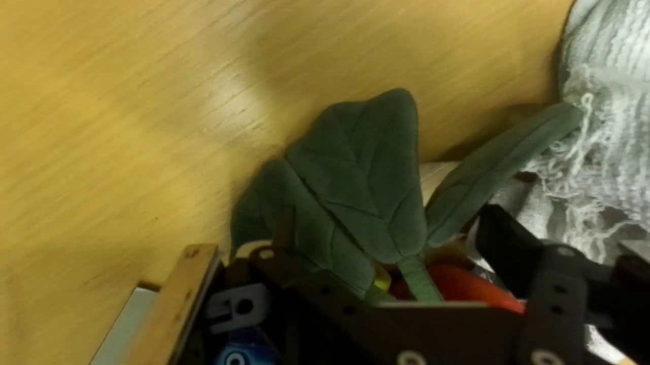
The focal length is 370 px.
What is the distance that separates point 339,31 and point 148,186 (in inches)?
4.90

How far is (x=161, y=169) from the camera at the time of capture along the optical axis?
7.49 inches

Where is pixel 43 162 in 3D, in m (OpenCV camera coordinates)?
(-0.140, -0.010, 0.183)

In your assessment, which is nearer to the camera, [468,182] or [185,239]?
[468,182]

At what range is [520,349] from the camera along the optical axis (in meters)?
0.07

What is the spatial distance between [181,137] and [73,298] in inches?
4.49

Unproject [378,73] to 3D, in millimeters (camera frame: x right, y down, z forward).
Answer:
(26, -55, 186)

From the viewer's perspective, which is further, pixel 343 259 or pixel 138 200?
pixel 138 200

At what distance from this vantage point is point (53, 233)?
0.20 m

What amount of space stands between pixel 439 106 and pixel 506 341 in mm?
137

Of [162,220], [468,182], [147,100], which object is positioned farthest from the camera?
[162,220]

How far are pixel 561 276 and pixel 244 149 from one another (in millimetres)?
147

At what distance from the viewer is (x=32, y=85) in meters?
0.17

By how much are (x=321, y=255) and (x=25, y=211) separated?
15.6 cm

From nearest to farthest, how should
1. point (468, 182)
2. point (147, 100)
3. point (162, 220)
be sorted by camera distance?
point (468, 182) < point (147, 100) < point (162, 220)

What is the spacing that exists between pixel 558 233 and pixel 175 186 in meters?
0.19

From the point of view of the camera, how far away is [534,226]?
0.594ft

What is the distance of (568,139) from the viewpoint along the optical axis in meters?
0.15

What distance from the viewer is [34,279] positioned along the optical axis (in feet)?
0.67

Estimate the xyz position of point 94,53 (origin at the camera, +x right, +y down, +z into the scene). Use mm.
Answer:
(-106, -60, 170)

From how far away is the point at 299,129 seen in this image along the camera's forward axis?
0.626ft

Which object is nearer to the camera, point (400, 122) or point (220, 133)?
point (400, 122)

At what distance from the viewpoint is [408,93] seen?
0.17m
